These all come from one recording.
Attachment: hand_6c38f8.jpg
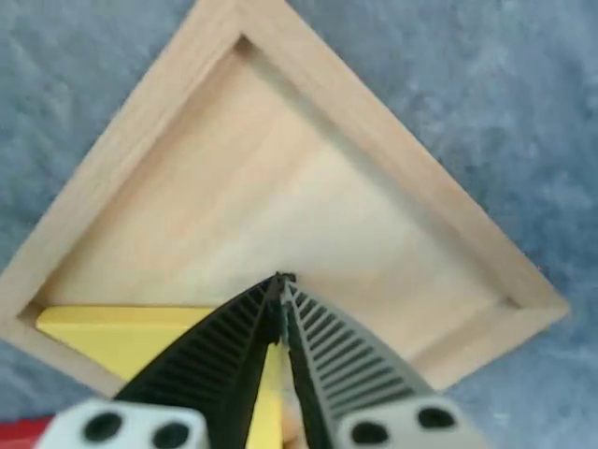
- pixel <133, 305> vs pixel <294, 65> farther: pixel <133, 305>
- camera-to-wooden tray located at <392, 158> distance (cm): 10
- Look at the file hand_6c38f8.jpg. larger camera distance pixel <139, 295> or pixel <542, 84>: pixel <139, 295>
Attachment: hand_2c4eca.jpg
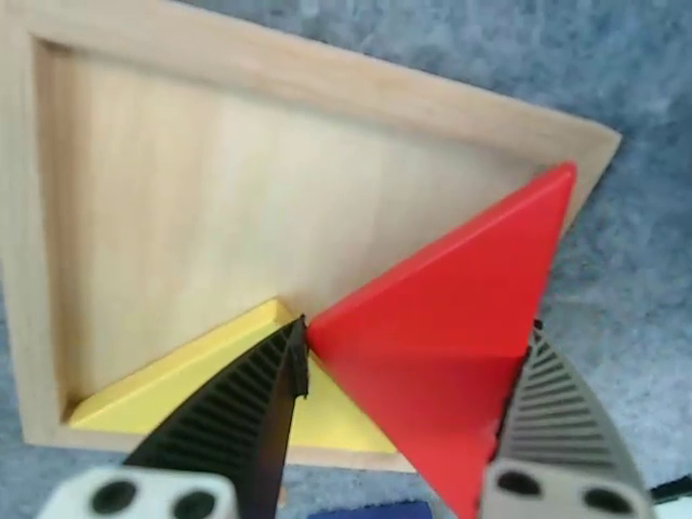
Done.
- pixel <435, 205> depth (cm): 12
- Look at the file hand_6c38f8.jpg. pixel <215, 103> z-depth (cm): 10
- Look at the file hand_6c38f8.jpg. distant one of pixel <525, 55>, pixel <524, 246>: pixel <524, 246>
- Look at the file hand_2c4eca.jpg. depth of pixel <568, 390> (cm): 9
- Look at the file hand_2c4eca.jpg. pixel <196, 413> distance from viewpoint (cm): 9
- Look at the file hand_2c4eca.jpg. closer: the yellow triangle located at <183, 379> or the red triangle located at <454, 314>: red triangle
